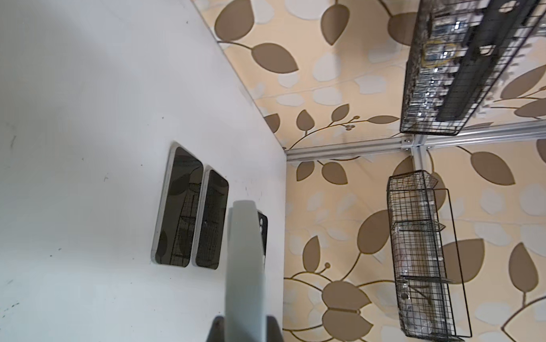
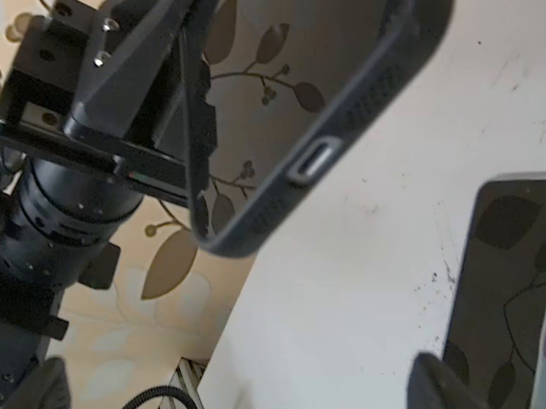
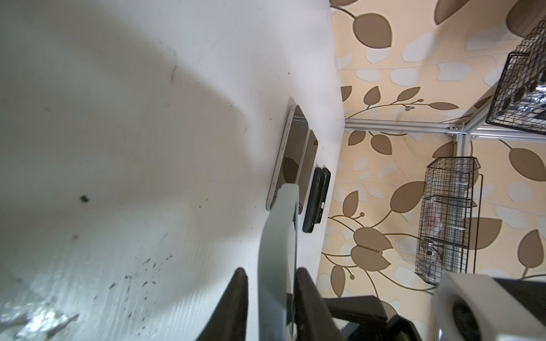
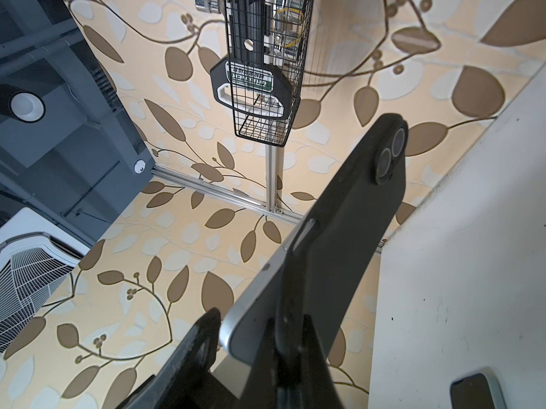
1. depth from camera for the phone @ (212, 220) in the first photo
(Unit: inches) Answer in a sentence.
I'd say 16.7 inches.
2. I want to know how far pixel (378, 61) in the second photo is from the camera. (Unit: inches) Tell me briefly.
Depth: 3.0 inches.
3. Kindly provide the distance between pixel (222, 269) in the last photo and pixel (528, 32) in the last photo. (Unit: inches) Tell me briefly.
Around 33.4 inches.
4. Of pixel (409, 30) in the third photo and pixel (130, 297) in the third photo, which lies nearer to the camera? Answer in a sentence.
Pixel (130, 297) in the third photo is in front.
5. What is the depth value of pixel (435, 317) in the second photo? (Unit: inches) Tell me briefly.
Depth: 16.4 inches.
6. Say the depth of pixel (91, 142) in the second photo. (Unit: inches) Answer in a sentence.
The camera is 7.2 inches from pixel (91, 142) in the second photo.
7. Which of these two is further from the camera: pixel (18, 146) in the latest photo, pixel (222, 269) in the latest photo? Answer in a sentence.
Pixel (18, 146) in the latest photo is more distant.
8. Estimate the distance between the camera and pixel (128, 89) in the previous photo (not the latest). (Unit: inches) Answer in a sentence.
The depth is 3.7 inches.
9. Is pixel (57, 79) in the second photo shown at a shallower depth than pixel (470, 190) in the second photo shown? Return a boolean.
True
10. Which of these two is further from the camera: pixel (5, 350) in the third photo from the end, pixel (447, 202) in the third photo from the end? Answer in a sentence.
The more distant is pixel (447, 202) in the third photo from the end.
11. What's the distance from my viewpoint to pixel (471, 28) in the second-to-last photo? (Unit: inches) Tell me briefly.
Close to 15.2 inches.
